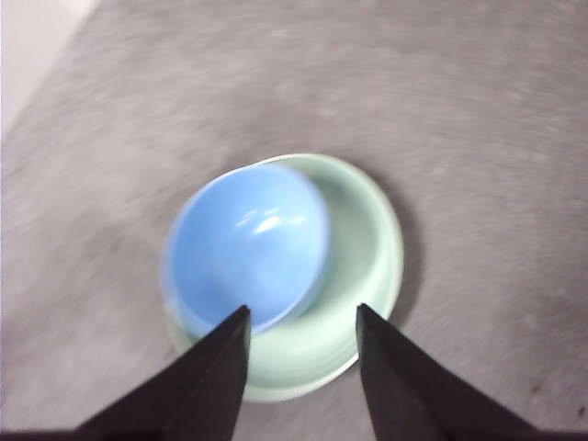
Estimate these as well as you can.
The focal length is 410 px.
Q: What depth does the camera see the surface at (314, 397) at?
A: roughly 11.6 in
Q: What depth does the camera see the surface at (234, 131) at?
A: roughly 17.2 in
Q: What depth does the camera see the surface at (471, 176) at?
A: roughly 12.2 in
